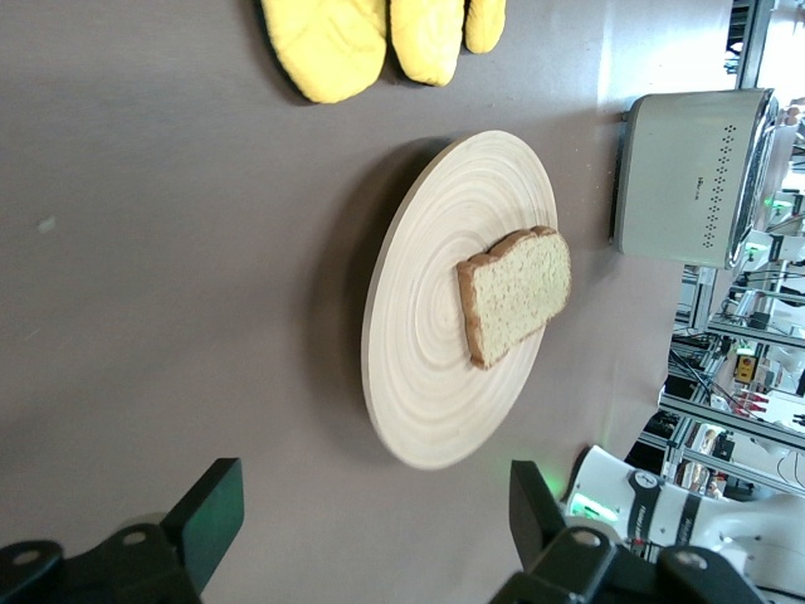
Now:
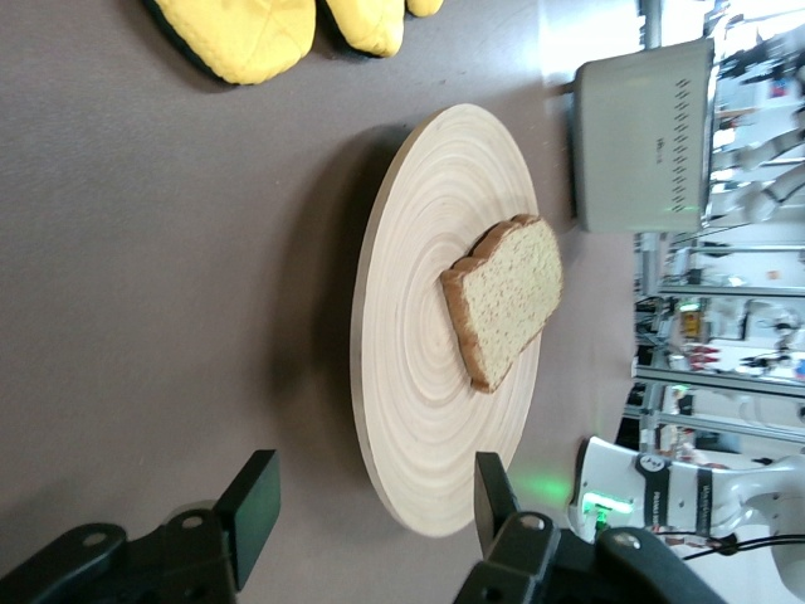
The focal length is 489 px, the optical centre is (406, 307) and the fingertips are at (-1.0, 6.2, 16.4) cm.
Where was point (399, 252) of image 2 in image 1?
[421, 239]
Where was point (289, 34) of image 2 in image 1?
[362, 70]
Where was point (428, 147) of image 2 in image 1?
[458, 161]
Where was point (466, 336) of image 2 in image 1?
[471, 318]
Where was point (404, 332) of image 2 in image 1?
[416, 303]
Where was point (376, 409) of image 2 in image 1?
[380, 356]
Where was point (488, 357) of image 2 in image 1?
[487, 339]
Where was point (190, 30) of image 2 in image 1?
[292, 67]
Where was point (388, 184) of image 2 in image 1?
[417, 185]
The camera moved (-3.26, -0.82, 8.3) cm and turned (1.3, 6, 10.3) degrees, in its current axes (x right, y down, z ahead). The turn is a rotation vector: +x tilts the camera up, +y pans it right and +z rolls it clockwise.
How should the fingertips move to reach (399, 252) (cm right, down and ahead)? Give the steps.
In image 1: (421, 239)
Lens distortion: small
Corrected for the turn = (421, 239) rotated by (-1.3, -6, -10.3) degrees = (359, 253)
Shift in x = 359 − 399 = -40 px
Pixels from centre = 359 − 406 = -47 px
Depth = (focal length × move right − pixels from centre × move ahead) / shift = (489 × (-3.26) − (-47) × 8.3) / (-40) = (-1594.14 − (-390.1)) / (-40) = -1204.04 / (-40) = 30.1 cm
Right of the camera = (x − centre x) × depth / focal length = (399 − 406) × 30.1 / 489 = -0.4 cm
Down from the camera = (y − centre y) × depth / focal length = (252 − 307) × 30.1 / 489 = -3.4 cm
Offset = (right, down, depth) − fingertips = (-0.4, -3.4, 30.1) − (-1.0, 6.2, 16.4) = (0.6, -9.6, 13.7) cm
If I closed now, would that point be between the fingertips? no
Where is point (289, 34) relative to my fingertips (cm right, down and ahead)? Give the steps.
In image 1: (362, 70)
Lens distortion: small
Corrected for the turn = (362, 70) rotated by (-1.3, -6, -10.3) degrees = (269, 95)
Shift in y = 95 − 34 = 61 px
Pixels from centre = 95 − 307 = -212 px
Depth = (focal length × move down − pixels from centre × move ahead) / shift = (489 × (-0.82) − (-212) × 8.3) / 61 = (-400.98 − (-1759.6)) / 61 = 1358.62 / 61 = 22.3 cm
Right of the camera ≈ -5.4 cm
Down from the camera ≈ -12.6 cm
Offset = (right, down, depth) − fingertips = (-5.4, -12.6, 22.3) − (-1.0, 6.2, 16.4) = (-4.4, -18.8, 5.9) cm
If I closed now, would that point be between the fingertips? no
